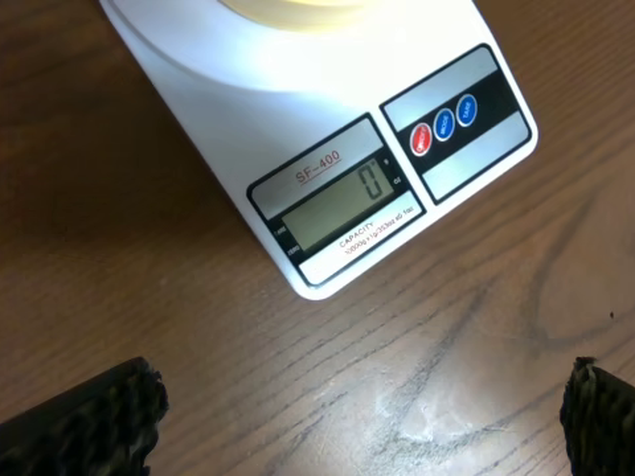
- How far must the end effector move forward until its tips are level with the display at (336, 205)?
[1] 0.114 m
[2] 0.341 m
[3] 0.197 m
[4] 0.590 m
- [1] 0.114 m
- am i left of the display at (336, 205)
[1] No
[2] Yes
- [1] No
